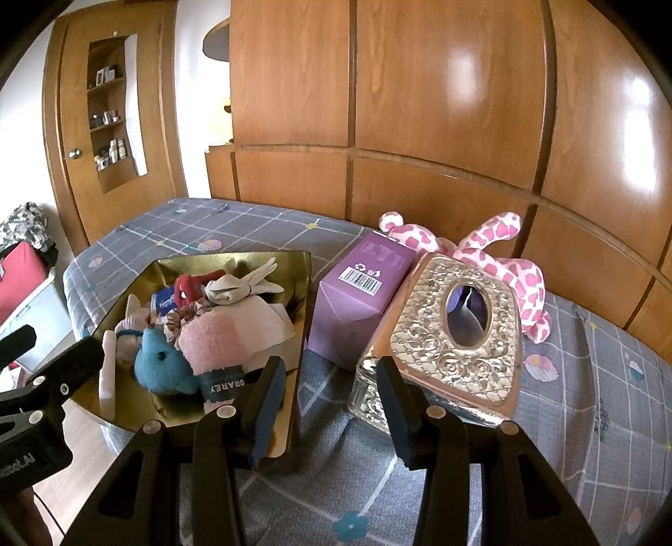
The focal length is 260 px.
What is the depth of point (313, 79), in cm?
43.0
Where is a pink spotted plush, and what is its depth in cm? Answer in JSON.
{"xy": [526, 281], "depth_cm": 23.6}
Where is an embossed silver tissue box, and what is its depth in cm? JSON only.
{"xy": [454, 336], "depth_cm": 17.2}
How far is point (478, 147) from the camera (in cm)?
36.2
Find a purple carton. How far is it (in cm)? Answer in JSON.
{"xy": [357, 303], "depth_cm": 21.3}
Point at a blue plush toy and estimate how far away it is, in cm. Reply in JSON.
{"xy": [162, 366], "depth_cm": 21.1}
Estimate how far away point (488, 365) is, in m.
0.152
